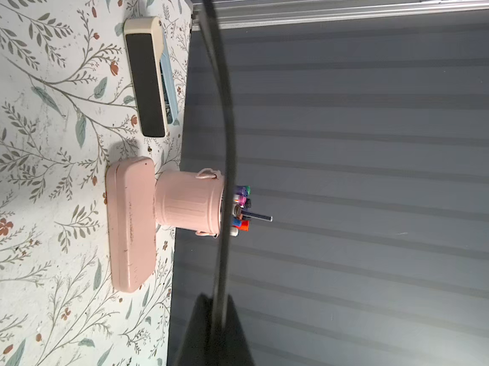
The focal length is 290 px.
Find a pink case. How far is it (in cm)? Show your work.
Pixel: (131, 174)
Opposite edges: (129, 159), (136, 289)
Apparent size = sqrt((136 - 129)^2 + (289 - 159)^2) = 130 px
True size ≈ 16.7 cm
Distance = focal length * true size / apparent size = 290 * 16.7 / 130 = 37.3 cm
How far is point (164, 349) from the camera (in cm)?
54.5
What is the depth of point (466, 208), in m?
0.465
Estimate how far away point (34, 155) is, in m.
0.260
